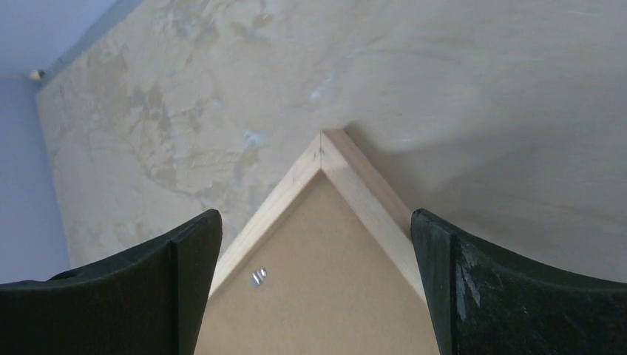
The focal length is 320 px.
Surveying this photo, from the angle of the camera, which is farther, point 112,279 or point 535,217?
point 535,217

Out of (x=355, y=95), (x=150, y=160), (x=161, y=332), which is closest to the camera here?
(x=161, y=332)

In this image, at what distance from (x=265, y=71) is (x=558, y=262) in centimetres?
18.7

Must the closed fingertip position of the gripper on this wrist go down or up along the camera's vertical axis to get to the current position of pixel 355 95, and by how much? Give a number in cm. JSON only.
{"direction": "up", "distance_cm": 6.2}

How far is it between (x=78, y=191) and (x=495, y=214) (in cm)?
58.2

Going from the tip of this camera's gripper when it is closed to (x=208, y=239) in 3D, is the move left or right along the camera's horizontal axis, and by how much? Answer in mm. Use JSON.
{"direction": "left", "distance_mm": 43}

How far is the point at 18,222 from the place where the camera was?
1.842ft

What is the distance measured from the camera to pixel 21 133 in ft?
1.860

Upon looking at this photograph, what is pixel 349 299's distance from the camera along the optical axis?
196 mm

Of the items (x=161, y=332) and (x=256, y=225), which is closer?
(x=161, y=332)

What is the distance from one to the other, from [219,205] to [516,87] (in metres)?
0.223

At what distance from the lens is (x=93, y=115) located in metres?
0.409

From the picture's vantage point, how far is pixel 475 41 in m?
0.132

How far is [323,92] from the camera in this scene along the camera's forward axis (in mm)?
183

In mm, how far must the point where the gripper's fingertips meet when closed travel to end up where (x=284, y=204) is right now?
60

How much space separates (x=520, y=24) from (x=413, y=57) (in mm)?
43

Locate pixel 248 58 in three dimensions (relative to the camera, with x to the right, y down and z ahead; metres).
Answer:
(-0.048, -0.084, 0.217)

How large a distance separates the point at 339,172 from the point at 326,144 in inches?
0.65

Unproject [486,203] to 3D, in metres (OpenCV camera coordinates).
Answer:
(0.073, 0.009, 0.140)

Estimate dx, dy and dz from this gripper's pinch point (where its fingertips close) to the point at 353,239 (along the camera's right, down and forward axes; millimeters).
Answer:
(21, 18, 36)

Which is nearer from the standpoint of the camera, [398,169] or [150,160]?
[398,169]

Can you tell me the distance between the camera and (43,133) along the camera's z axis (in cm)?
57.3

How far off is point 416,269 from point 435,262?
0.044m

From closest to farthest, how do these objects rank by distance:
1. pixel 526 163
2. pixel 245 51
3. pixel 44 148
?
pixel 526 163, pixel 245 51, pixel 44 148

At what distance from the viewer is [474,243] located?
9.9cm

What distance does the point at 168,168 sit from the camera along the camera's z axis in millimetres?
310

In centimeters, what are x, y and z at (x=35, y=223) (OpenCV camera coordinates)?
(-51.9, 7.4, 57.8)
